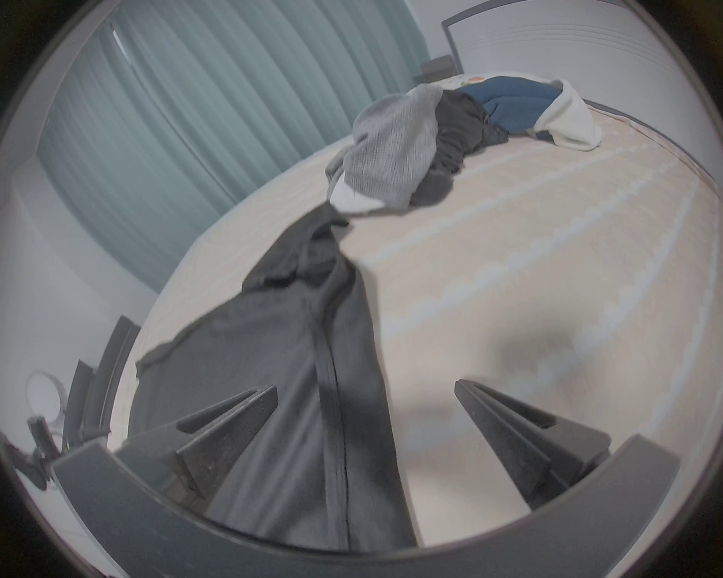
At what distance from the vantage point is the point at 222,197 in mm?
1196

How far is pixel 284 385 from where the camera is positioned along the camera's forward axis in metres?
0.136

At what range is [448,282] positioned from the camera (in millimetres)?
141

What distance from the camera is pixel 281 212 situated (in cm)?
41.5

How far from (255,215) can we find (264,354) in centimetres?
52.7

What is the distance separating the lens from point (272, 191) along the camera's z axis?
66.6 cm

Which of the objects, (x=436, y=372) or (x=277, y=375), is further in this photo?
(x=277, y=375)

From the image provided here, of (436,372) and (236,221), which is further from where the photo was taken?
(236,221)

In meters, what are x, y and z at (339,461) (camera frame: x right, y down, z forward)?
(-0.013, 0.103, 0.093)

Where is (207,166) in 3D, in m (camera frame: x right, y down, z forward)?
(-1.077, -0.863, 1.002)

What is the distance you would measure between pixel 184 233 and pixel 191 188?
437mm

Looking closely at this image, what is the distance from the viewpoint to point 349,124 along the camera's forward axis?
1.053 m

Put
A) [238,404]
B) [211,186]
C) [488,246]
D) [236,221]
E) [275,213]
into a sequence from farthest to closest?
[211,186]
[236,221]
[275,213]
[488,246]
[238,404]

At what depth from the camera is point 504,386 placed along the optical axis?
87 mm

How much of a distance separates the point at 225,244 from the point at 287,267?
45.4 cm

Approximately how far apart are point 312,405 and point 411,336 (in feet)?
0.273

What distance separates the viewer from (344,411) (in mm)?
110

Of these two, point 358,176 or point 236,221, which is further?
point 236,221

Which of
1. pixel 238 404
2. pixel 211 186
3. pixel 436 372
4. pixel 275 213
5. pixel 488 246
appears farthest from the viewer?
pixel 211 186

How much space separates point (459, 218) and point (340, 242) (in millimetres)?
135

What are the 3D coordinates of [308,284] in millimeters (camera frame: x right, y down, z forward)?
(-51, -5, 187)

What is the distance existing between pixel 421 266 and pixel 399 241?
0.043m

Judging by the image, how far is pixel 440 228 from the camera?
0.584ft
